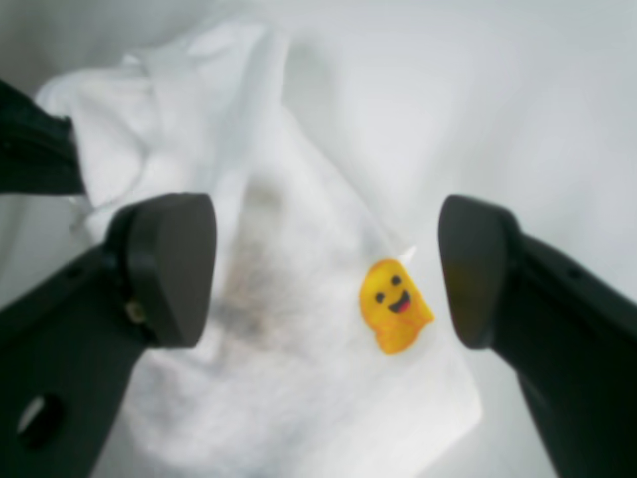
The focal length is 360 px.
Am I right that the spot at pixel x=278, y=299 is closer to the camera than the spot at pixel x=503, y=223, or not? no
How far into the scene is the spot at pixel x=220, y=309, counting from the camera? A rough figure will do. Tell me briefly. That's 0.21 meters.
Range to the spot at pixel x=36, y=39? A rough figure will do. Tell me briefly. Maybe 0.33 meters.
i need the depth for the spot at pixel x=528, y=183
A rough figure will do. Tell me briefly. Roughly 0.22 meters.
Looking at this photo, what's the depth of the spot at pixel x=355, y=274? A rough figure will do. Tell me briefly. About 0.21 meters from the camera.
